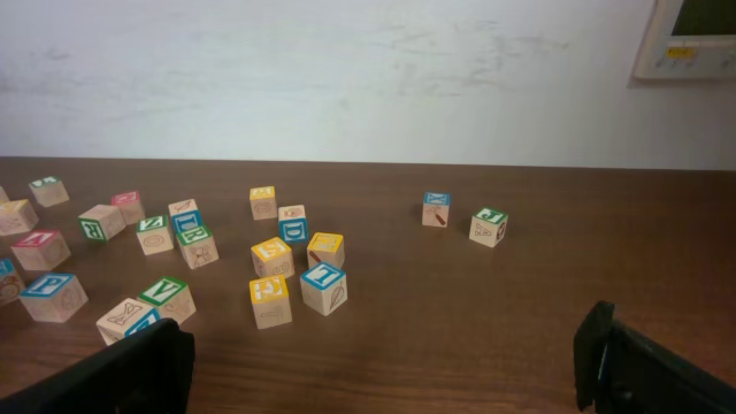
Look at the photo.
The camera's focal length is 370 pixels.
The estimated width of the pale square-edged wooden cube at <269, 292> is 1 inch.
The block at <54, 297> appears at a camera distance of 13 inches.
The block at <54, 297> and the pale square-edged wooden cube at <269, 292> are 7 inches apart.
